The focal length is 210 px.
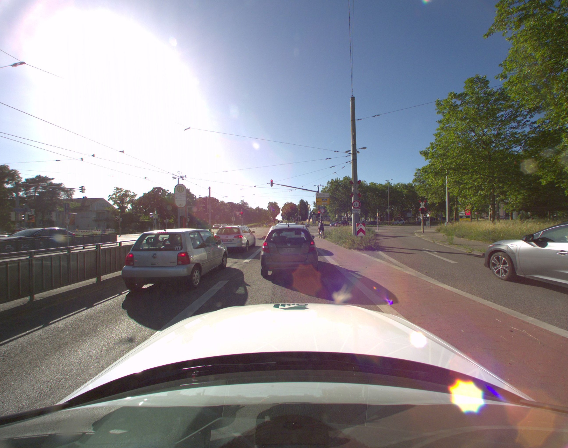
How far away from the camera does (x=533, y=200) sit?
160ft

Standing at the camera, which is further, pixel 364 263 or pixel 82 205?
pixel 82 205

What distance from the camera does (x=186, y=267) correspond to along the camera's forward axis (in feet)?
15.7

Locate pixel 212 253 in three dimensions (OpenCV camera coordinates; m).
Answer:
(-2.20, 0.88, 6.20)

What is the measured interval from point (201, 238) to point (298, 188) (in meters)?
23.9

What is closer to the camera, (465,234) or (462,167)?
(465,234)

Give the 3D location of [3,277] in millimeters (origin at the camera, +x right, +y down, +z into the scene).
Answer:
(-5041, 966, 3762)

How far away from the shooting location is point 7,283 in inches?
149

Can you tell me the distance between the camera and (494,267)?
5.92 meters

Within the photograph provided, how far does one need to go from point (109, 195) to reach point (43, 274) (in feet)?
243

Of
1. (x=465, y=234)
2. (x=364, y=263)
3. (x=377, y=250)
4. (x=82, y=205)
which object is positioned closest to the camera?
(x=364, y=263)

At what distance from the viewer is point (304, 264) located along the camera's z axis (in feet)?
19.1

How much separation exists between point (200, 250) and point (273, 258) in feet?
6.25

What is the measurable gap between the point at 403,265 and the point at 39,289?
9.68m

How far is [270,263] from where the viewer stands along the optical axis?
5.84m

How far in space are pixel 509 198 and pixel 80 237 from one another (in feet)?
110

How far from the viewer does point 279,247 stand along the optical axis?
5656 millimetres

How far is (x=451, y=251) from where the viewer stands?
36.8ft

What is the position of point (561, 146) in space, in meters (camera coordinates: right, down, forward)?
(13.83, -3.84, 10.76)

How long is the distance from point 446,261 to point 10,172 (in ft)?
321

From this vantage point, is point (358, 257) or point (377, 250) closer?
point (358, 257)

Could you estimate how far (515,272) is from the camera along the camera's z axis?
205 inches

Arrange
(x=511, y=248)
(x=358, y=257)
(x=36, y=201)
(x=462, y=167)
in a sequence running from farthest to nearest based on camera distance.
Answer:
(x=36, y=201) → (x=462, y=167) → (x=358, y=257) → (x=511, y=248)
